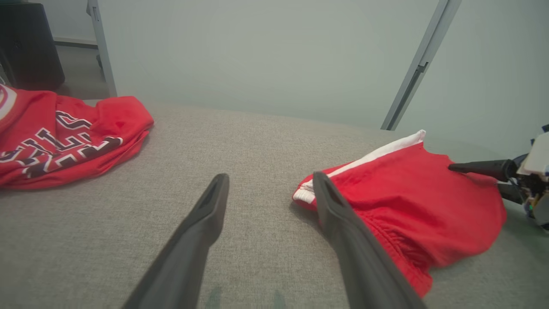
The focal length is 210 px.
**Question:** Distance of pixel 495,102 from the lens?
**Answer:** about 76.0 cm

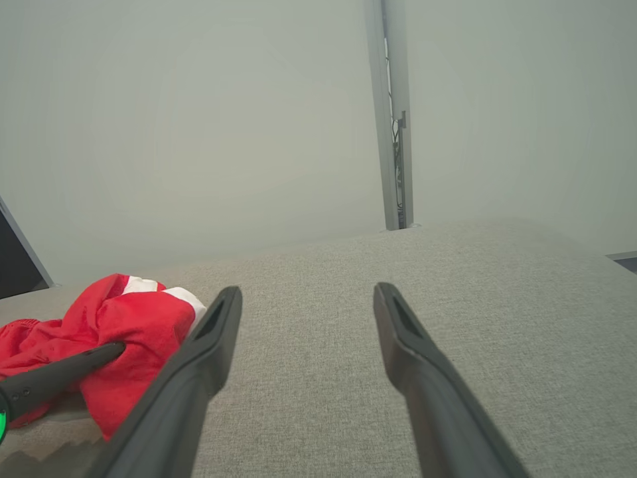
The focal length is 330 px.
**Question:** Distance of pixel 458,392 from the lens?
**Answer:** about 6.7 cm

